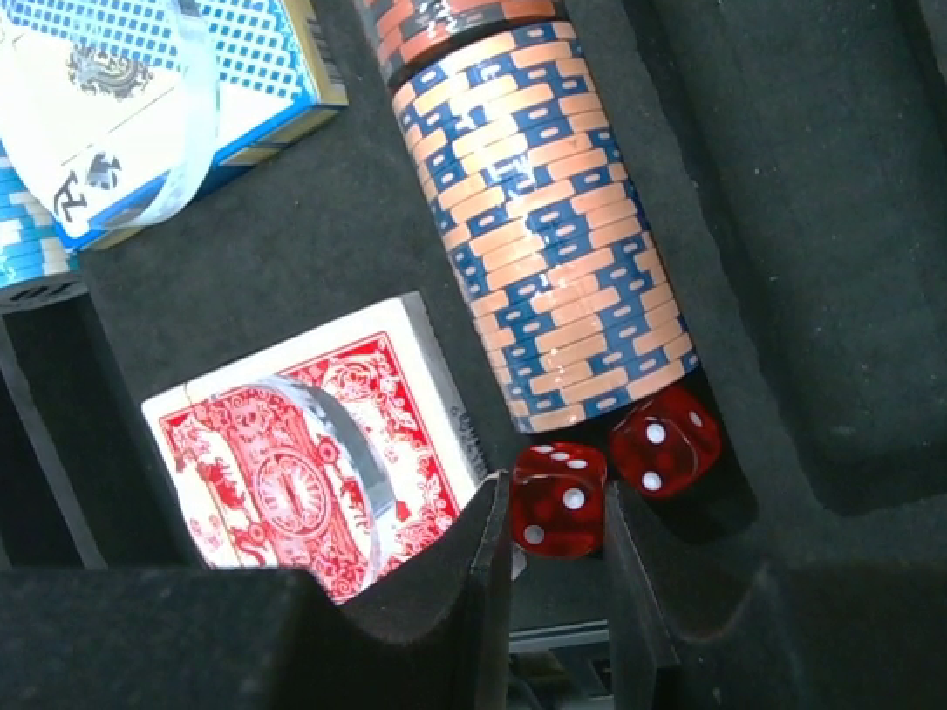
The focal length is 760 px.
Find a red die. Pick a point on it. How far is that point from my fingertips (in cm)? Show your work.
Where the fingertips would meet: pixel (559, 488), depth ≈ 14.6 cm
Red die: pixel (560, 470), depth ≈ 13.7 cm
Forward = object depth - fingertip depth = 13.7 - 14.6 = -0.9 cm
Right of the fingertips ≈ 0.0 cm
Down from the fingertips ≈ -0.5 cm
Straight-line distance = √(forward² + right² + down²) = √((-0.9)² + 0.0² + (-0.5)²) = 1.0 cm
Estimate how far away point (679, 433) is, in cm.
15.2
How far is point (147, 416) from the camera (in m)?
0.197
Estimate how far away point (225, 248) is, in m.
0.181
